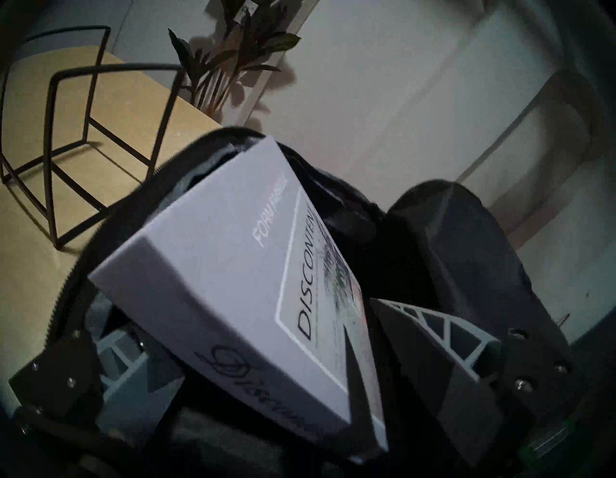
[request] What's the depth to point (517, 149)?
[reply] Roughly 4.3 ft.
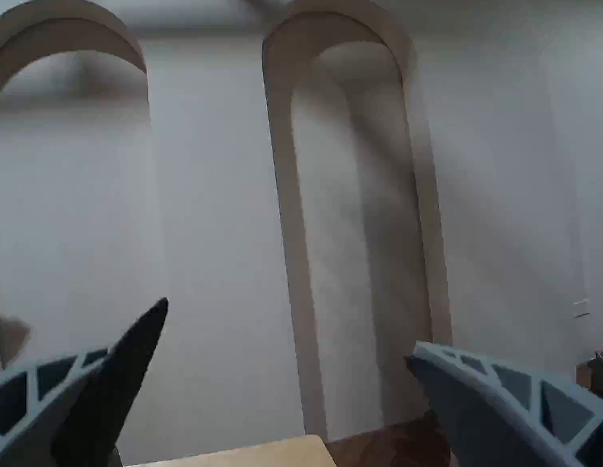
[request] What's the depth to point (485, 104)?
[reply] Roughly 6.4 ft.
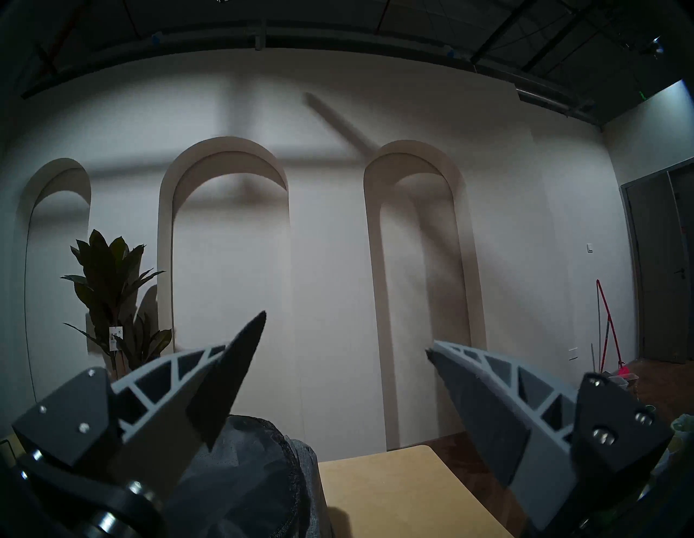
[request] What's the depth to point (118, 189)?
[reply] Roughly 4.7 ft.
